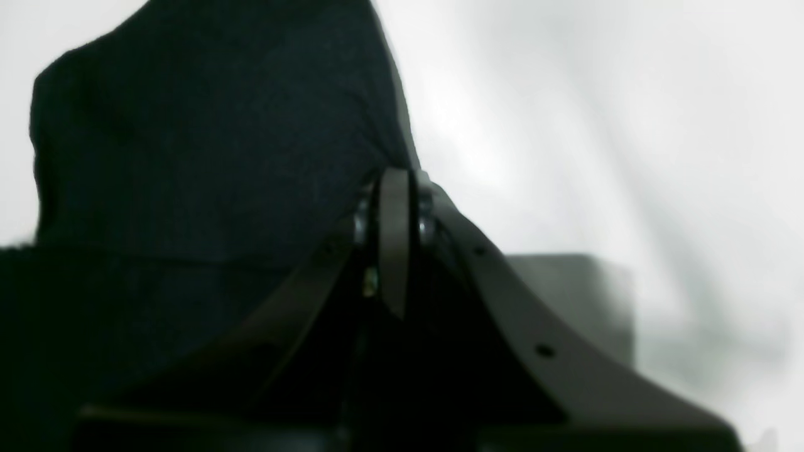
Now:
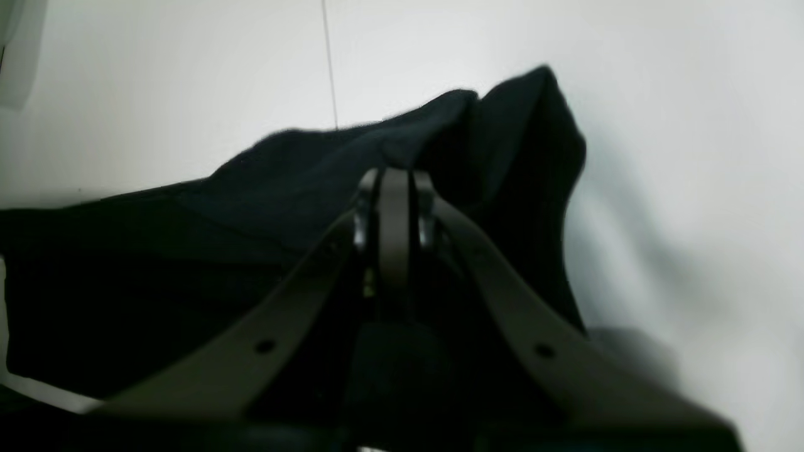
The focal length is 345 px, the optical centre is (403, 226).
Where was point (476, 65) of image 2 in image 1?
out of view
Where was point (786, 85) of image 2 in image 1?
out of view
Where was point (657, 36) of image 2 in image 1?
out of view
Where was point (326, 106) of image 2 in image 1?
out of view
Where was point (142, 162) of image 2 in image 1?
out of view
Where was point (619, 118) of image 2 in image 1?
out of view
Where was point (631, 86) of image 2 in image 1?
out of view
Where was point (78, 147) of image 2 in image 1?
out of view
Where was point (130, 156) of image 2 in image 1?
out of view
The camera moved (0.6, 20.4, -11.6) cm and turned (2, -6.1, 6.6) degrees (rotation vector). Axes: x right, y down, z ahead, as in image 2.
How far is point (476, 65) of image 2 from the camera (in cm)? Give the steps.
Match in image 1: out of view, so can't triangulate
Estimated depth ≈ 21.8 cm
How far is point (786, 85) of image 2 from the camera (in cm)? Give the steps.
Match in image 1: out of view, so can't triangulate
Estimated depth ≈ 16.3 cm
